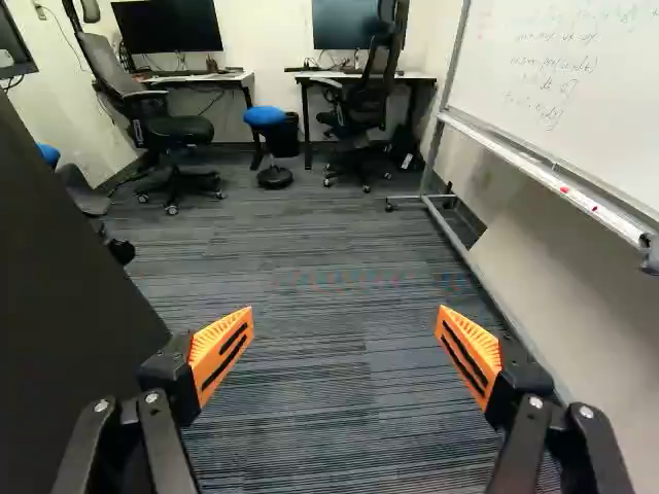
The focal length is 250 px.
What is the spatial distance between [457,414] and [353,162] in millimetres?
2364

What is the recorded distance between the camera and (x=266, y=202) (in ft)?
6.71

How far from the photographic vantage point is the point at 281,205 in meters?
2.01

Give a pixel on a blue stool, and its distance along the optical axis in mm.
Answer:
(266,116), 1833 mm

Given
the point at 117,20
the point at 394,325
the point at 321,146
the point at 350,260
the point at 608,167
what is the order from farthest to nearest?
the point at 321,146 > the point at 117,20 > the point at 350,260 > the point at 394,325 > the point at 608,167

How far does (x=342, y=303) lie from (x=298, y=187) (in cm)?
138.6

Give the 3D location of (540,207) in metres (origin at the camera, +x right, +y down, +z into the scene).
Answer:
(0.872, -0.219, 1.047)

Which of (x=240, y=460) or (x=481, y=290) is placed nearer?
(x=240, y=460)

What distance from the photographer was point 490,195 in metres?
1.57

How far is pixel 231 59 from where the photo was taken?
7.783 ft

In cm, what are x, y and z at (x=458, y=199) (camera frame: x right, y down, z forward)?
(95.8, -47.0, 194.5)

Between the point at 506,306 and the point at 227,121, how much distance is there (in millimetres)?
3162

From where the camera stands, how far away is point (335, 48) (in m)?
2.26

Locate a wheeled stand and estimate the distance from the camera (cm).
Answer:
[536, 165], 86.1 cm

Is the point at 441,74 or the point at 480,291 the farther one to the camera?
the point at 441,74

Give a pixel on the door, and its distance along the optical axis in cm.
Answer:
(63, 297), 51.0 cm

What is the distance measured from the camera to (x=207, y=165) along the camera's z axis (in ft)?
8.66

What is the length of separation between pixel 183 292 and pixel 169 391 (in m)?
1.41

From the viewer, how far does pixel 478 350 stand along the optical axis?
12.8cm

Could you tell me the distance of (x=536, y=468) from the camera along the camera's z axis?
7.9cm
